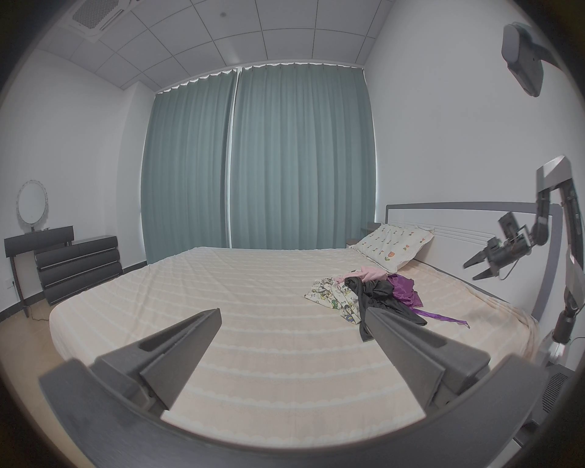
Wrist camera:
1. Okay, the spot at pixel <323, 283> versus the spot at pixel <276, 263>: which one's closer to the camera?
spot at pixel <323, 283>
2. Which is nearer to the camera, would you say: the spot at pixel <240, 265> or the spot at pixel <222, 168>?
spot at pixel <240, 265>
3. Depth estimate for the spot at pixel <409, 223>, please. Report lengths in mm. Digits only.
1110
4. distance from the spot at pixel <240, 265> to the spot at pixel <409, 223> (mm)? Digits only.
1346
